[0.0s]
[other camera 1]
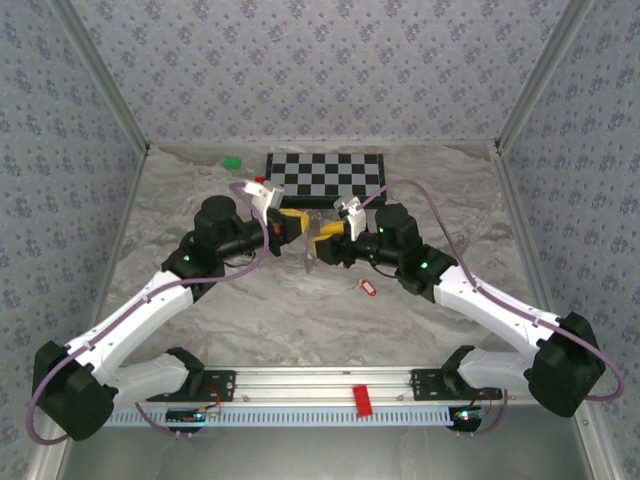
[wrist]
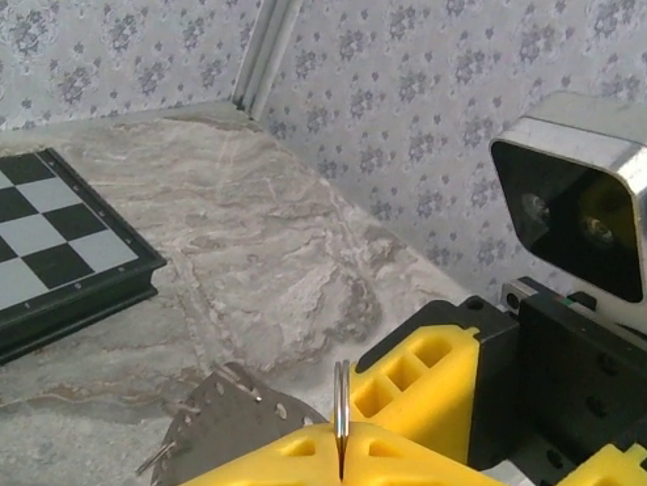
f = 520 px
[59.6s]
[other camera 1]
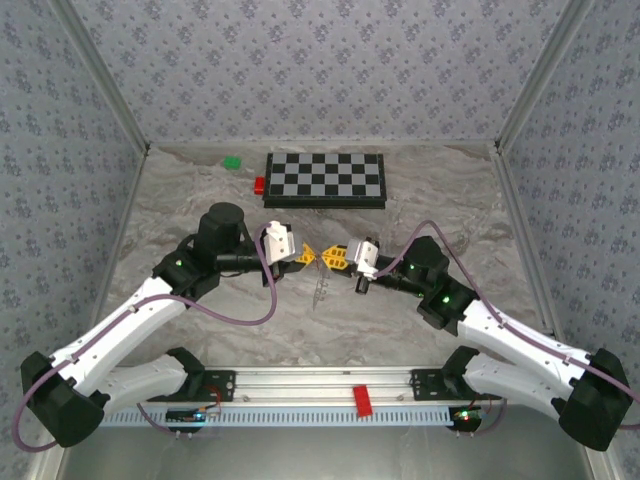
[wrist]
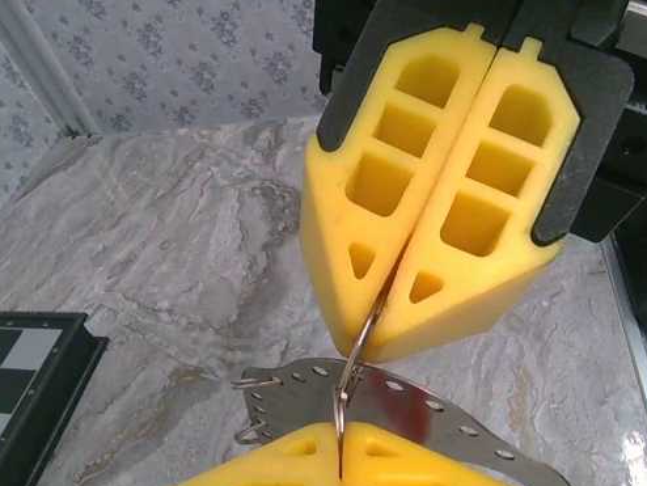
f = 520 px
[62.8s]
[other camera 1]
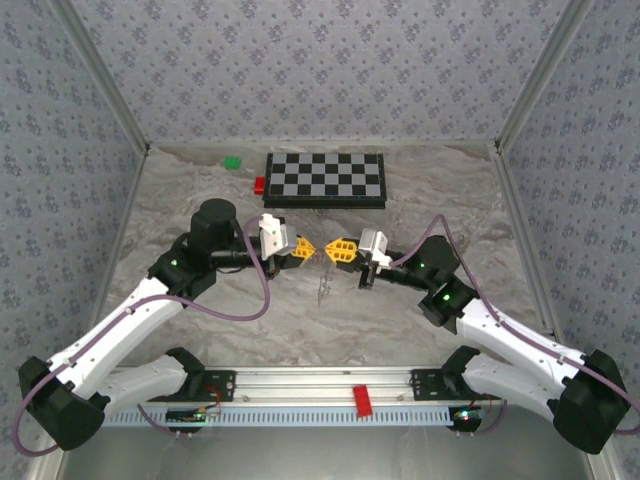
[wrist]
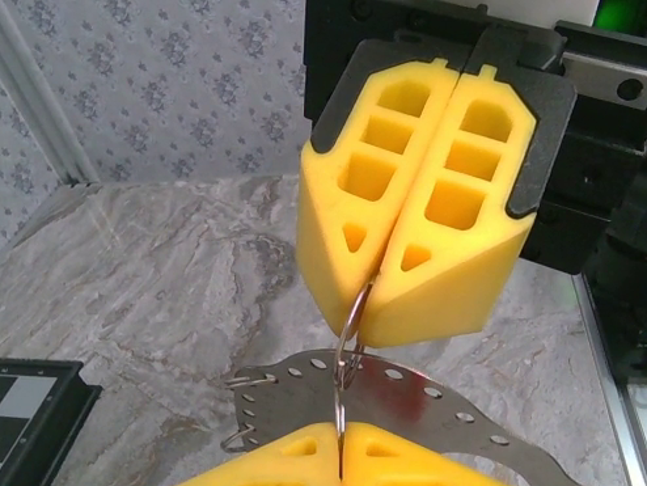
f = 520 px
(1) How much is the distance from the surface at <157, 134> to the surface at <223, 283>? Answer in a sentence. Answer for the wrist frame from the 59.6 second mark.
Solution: That's roughly 336 mm.
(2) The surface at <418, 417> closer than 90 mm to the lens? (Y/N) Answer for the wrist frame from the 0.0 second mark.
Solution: N
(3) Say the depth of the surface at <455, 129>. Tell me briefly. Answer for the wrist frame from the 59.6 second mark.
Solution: 97 mm.
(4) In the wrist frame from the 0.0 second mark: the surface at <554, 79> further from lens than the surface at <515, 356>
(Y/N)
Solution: Y
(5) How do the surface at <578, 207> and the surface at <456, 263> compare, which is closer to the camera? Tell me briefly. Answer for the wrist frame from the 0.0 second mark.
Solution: The surface at <578, 207>, by the look of it.
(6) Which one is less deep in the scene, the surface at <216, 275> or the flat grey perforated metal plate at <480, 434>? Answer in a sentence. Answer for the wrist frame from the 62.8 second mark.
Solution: It's the flat grey perforated metal plate at <480, 434>.
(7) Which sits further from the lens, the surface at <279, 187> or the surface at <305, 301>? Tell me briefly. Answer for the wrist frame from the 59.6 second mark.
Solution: Looks like the surface at <279, 187>.
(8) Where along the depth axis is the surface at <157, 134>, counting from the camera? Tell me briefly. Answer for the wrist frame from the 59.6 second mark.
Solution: Somewhere near 745 mm.
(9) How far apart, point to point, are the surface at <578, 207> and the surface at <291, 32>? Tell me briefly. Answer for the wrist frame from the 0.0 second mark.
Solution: Straight line: 791 mm.
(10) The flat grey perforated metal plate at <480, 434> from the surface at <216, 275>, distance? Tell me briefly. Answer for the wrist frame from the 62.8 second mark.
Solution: Just about 503 mm.
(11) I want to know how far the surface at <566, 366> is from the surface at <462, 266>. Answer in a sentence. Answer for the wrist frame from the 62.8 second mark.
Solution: My estimate is 387 mm.
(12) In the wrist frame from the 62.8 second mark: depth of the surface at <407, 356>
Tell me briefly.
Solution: 462 mm from the camera.
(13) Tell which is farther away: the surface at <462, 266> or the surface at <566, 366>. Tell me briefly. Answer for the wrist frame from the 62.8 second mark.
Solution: Probably the surface at <566, 366>.
